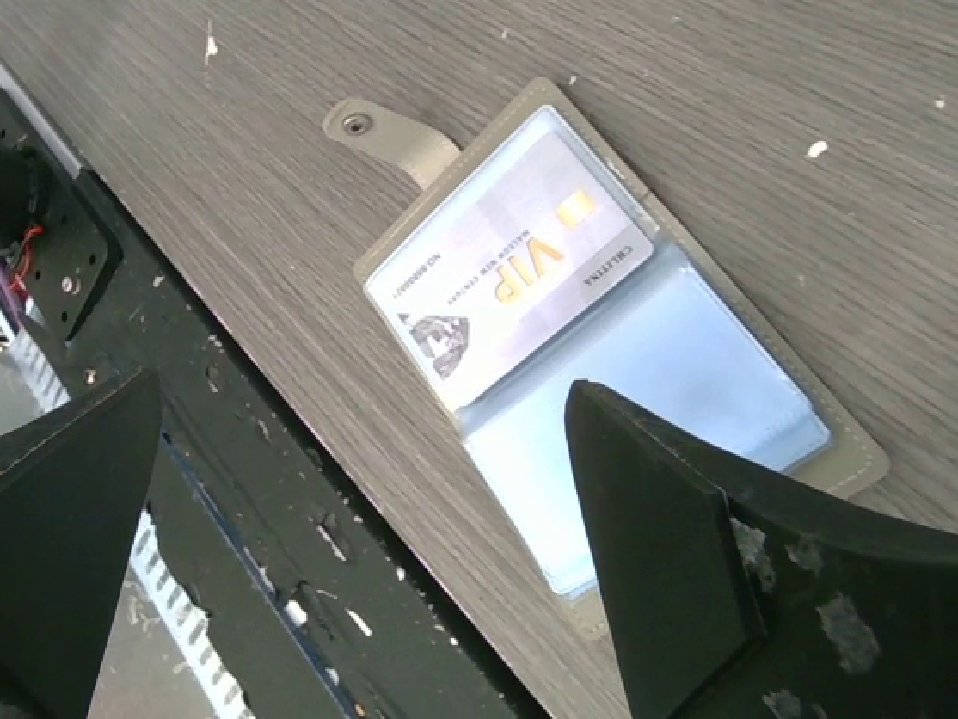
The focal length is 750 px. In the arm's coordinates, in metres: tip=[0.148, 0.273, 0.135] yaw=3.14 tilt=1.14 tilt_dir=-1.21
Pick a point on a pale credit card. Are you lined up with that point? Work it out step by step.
Pale credit card: at (530, 241)
Where the gripper would land if lowered straight down: (589, 400)
Error right in the picture ≈ -0.013 m
Error up in the picture ≈ 0.052 m
Picture right, in the arm's axes = (cos(yaw), sin(yaw)) = (cos(3.14), sin(3.14)) = (-1.000, 0.002)
Picture up, in the arm's axes = (-sin(yaw), cos(yaw)) = (-0.002, -1.000)
Move = error right × picture right + error up × picture up = -0.013 × (-1.000, 0.002) + 0.052 × (-0.002, -1.000) = (0.013, -0.052) m
Goal = tip + move = (0.148, 0.273) + (0.013, -0.052) = (0.161, 0.221) m
Length of the move = √(0.013² + (-0.052)²) = 0.054 m
Lined up (within 0.02 m)? 0.054 ≥ 0.02, so no
